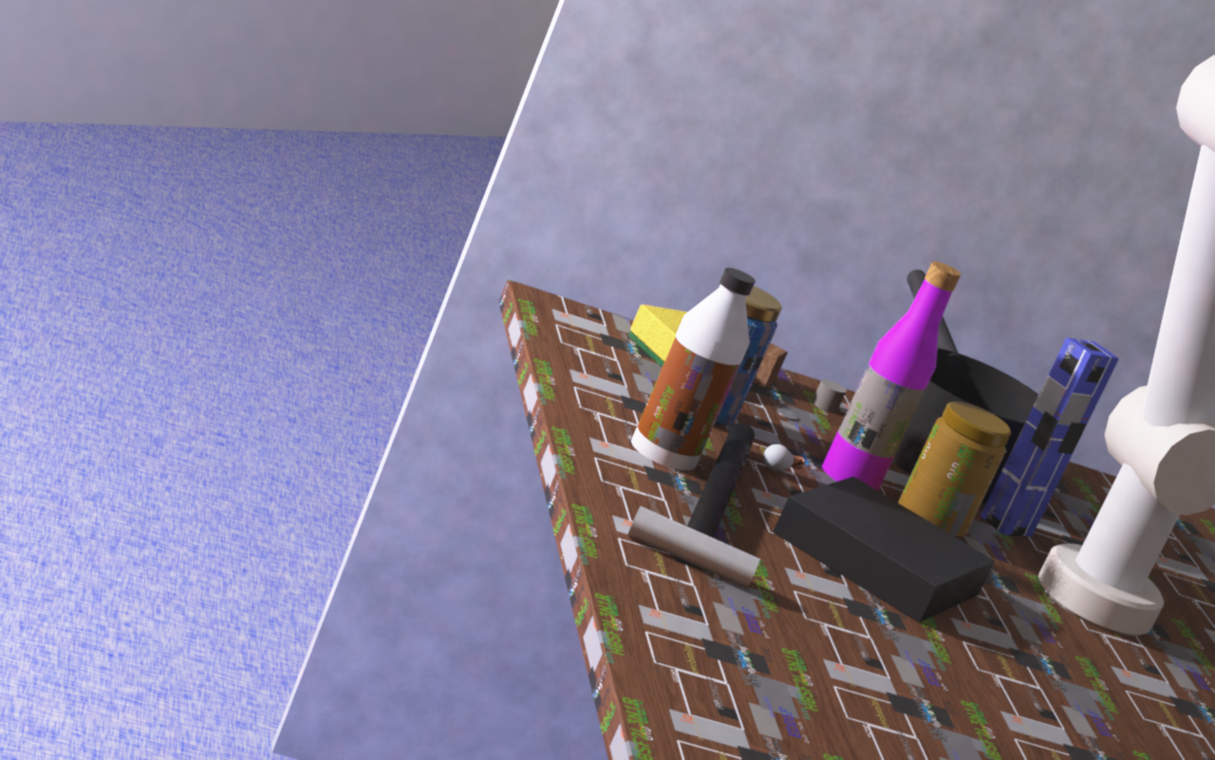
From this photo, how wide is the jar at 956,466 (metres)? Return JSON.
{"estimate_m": 0.07}
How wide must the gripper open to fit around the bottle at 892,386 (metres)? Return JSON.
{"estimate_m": 0.06}
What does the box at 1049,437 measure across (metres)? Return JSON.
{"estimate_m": 0.06}
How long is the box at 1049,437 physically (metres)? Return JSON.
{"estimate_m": 0.21}
